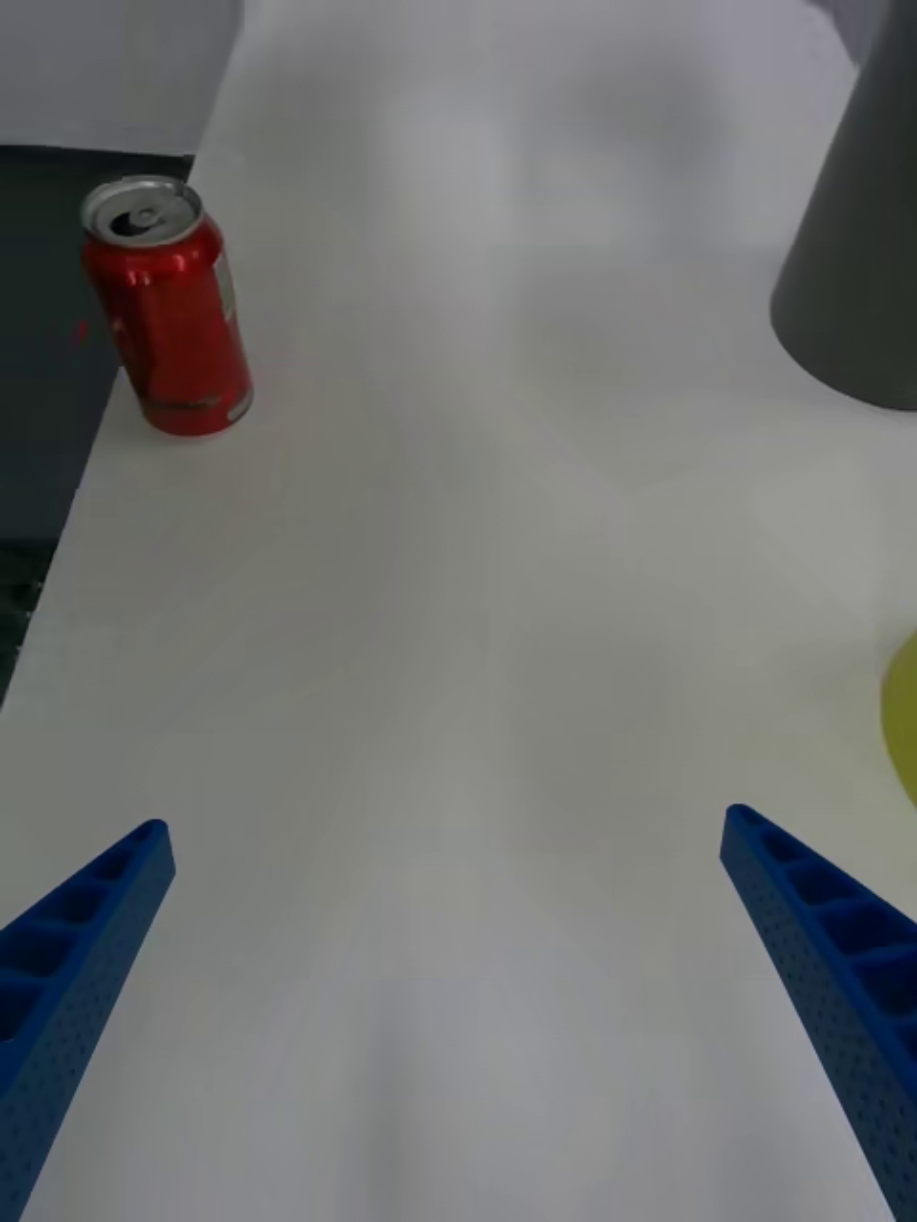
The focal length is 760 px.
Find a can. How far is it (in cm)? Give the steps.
Pixel: (169, 306)
Endpoints: (112, 327), (233, 279)
Span in pixels = √((233 - 112)² + (327 - 279)²) = 130 px
True span ≈ 6.5 cm
Distance = focal length · true span / span in pixels = 760 · 6.5 / 130 = 38.0 cm
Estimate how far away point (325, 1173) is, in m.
0.270
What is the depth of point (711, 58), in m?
0.761
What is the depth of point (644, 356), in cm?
51.9
